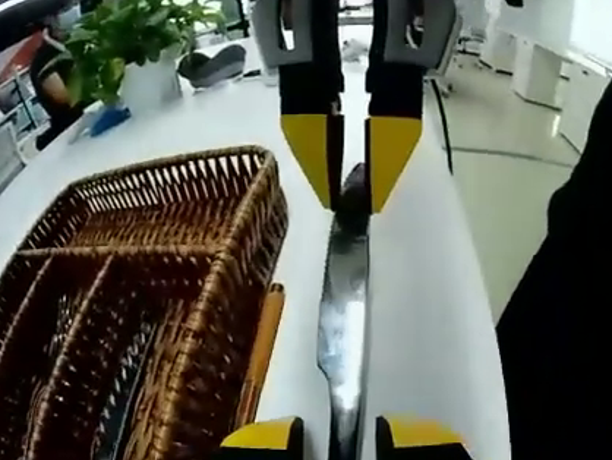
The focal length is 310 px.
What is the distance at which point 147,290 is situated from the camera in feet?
0.58

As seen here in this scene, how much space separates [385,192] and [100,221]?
0.939 feet

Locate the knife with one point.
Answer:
(340, 353)

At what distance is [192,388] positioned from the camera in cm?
10.1

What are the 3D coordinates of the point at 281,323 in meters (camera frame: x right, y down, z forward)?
(-0.014, 0.051, 0.166)

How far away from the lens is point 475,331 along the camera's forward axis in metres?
0.14

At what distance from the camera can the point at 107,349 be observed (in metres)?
0.14

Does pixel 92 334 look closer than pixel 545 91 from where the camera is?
Yes

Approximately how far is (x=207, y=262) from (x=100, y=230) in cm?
19.3

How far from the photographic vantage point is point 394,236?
20.3cm

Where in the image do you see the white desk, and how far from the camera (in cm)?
(423, 293), 16.7 cm

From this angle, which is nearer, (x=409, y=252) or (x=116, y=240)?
(x=409, y=252)

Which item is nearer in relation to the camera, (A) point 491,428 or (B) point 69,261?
(A) point 491,428

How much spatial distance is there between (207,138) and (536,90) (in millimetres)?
3402

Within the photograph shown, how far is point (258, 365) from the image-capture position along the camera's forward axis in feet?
0.47

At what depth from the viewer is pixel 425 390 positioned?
12.5cm

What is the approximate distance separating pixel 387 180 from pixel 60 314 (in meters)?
0.25

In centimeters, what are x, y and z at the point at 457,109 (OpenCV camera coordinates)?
(122.5, -107.0, 224.3)

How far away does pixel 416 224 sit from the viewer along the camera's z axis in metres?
0.21
